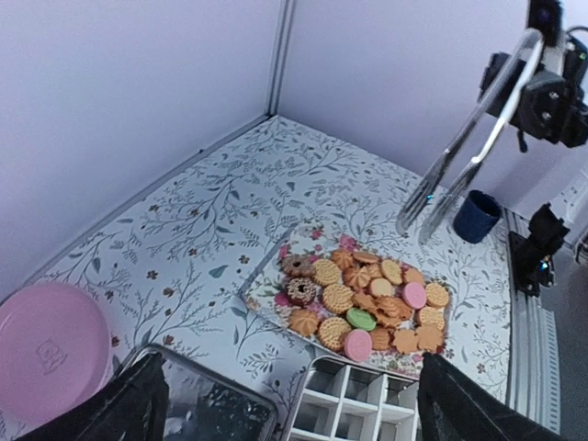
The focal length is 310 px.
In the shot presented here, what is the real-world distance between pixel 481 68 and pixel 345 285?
0.595 meters

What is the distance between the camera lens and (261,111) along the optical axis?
884mm

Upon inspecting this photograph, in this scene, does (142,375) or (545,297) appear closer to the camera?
(142,375)

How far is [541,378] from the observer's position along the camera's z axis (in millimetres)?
369

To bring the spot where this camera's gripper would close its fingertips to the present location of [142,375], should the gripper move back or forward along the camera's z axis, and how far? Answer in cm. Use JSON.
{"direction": "back", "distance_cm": 1.7}

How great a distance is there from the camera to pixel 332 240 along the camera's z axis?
0.535 meters

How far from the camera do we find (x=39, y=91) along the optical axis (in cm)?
28.8

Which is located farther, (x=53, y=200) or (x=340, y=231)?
(x=340, y=231)

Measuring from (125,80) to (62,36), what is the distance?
0.456 feet

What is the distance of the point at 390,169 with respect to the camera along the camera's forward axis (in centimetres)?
76.3

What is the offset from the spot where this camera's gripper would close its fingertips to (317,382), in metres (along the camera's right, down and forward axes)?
(0.031, 0.148, 0.245)

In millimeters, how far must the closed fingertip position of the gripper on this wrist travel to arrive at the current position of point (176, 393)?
292

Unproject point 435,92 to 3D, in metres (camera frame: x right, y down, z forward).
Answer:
(0.356, -0.306, 0.679)

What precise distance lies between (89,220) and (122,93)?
0.721 ft

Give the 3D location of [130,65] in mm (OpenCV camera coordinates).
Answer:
(-250, -235, 408)

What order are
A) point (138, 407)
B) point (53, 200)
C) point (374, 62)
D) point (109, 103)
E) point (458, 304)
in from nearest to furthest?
1. point (138, 407)
2. point (53, 200)
3. point (109, 103)
4. point (458, 304)
5. point (374, 62)

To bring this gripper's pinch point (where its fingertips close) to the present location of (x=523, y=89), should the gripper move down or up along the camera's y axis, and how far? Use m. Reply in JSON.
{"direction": "up", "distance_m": 0.149}

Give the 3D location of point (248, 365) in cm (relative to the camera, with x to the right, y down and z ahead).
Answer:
(-5.2, 18.3, 35.4)

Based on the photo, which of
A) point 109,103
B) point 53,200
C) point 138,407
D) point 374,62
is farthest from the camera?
point 374,62

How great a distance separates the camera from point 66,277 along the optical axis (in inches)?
14.91

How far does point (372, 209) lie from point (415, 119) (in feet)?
1.013

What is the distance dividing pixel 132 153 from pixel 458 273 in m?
0.639

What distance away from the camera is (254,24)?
64.3 cm

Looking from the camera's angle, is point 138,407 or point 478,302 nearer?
point 138,407

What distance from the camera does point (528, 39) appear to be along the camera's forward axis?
0.652 feet

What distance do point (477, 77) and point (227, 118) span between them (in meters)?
0.620

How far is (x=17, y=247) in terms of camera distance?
1.102 ft
